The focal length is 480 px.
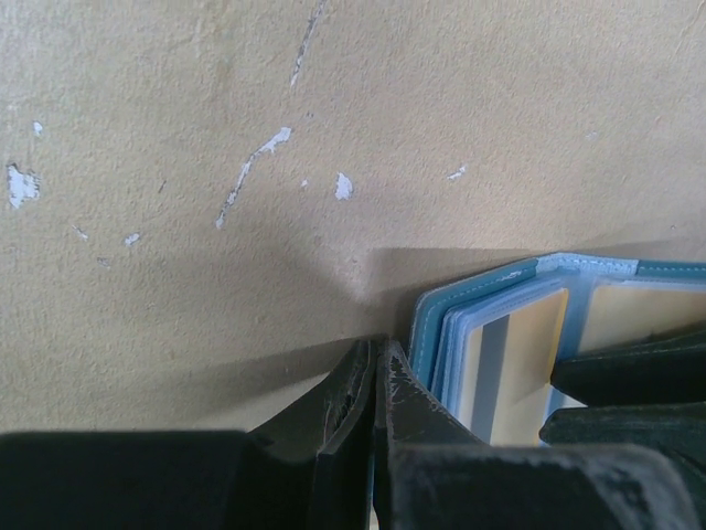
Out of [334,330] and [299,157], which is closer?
[299,157]

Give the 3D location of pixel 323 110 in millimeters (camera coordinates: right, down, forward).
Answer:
(-7, -39, 122)

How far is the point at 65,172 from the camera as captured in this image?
10.8cm

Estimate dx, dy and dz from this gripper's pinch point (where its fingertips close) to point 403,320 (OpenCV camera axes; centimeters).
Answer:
(0.9, -0.8, 0.6)

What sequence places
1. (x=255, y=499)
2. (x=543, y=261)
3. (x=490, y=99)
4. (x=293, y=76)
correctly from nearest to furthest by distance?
(x=255, y=499), (x=293, y=76), (x=490, y=99), (x=543, y=261)

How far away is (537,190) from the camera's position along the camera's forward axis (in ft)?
0.511

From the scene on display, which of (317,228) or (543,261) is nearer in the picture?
(317,228)

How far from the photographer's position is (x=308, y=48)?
115 millimetres

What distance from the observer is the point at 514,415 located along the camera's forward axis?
17.3 cm

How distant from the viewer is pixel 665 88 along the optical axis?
16.1 centimetres

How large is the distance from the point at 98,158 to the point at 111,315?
0.038m

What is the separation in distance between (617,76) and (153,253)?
15.3 centimetres

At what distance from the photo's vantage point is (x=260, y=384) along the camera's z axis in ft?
0.471

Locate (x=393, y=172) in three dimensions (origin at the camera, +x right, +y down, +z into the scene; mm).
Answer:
(12, -26, 135)

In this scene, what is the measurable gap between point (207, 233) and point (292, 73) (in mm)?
44

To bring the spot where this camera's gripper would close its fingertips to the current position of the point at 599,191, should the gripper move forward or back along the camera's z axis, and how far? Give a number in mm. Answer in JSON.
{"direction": "forward", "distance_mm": 19}

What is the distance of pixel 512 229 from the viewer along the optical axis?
15.8 cm

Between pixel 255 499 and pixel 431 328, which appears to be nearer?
pixel 255 499

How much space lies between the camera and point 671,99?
0.164 meters

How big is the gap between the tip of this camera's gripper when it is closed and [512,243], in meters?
0.060

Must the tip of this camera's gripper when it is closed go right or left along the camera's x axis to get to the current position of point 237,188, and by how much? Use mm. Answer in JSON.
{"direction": "left", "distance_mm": 36}

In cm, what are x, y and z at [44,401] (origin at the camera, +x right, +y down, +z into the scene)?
(-7.5, 3.3, 12.3)

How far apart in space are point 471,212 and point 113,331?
0.347 feet

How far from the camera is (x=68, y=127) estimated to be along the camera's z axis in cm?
10.5

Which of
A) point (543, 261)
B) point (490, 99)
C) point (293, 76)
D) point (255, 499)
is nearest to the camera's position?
point (255, 499)

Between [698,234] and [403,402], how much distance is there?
187 millimetres

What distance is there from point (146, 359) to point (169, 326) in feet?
0.035
